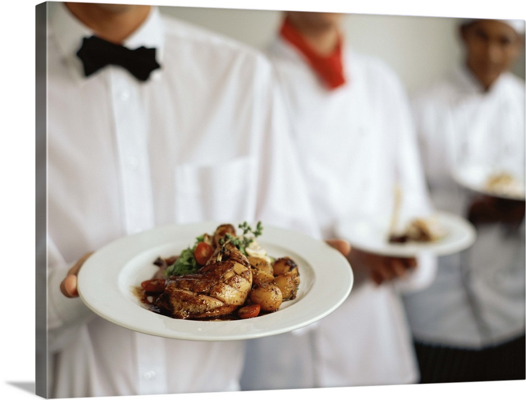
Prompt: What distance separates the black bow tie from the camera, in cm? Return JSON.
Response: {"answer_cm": 114}

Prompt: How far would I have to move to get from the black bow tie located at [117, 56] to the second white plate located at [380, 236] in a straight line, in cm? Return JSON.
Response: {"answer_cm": 56}

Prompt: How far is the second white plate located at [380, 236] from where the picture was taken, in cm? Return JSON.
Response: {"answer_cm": 142}

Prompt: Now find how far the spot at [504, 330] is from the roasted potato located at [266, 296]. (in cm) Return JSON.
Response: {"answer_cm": 93}

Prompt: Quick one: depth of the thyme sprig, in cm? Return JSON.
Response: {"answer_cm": 95}

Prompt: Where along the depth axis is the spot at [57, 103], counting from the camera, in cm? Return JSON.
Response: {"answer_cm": 117}

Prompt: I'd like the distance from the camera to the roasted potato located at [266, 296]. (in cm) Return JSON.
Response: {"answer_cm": 87}

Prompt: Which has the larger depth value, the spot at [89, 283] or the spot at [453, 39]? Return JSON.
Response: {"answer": "spot at [453, 39]"}

